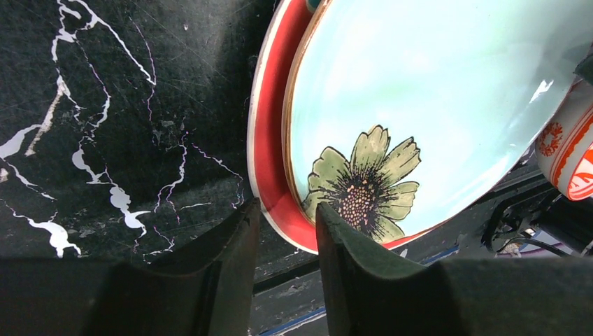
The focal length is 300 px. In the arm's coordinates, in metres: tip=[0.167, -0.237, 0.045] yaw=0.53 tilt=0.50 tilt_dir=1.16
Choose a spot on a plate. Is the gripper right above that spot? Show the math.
Plate: at (426, 87)
Going straight down, the gripper lands at: (282, 201)
Error right in the image ≈ 0.089 m
Error up in the image ≈ 0.044 m
Image right, in the arm's axes = (cos(yaw), sin(yaw)) = (cos(0.53), sin(0.53)) = (0.863, 0.506)
Image up, in the arm's axes = (-sin(yaw), cos(yaw)) = (-0.506, 0.863)
Move = error right · image right + error up · image up = 0.089 · (0.863, 0.506) + 0.044 · (-0.506, 0.863) = (0.055, 0.083) m
New position = tip + move = (0.167, -0.237) + (0.055, 0.083) = (0.222, -0.154) m
Length of the move = √(0.055² + 0.083²) = 0.100 m
Lined up (within 0.02 m)? 0.100 ≥ 0.02, so no
